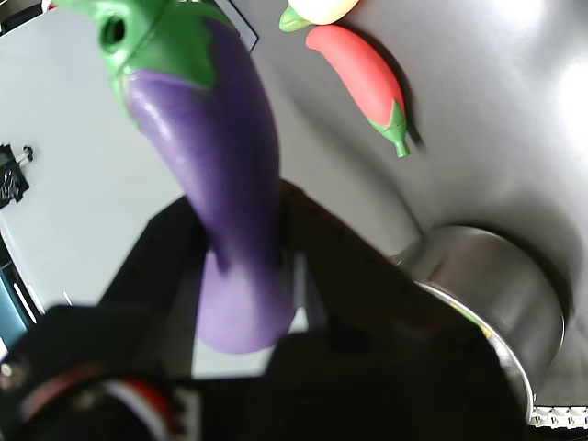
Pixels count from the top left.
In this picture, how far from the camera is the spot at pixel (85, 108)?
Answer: ~52 cm.
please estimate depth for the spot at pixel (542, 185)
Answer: ~24 cm.
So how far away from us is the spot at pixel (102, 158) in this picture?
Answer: ~52 cm.
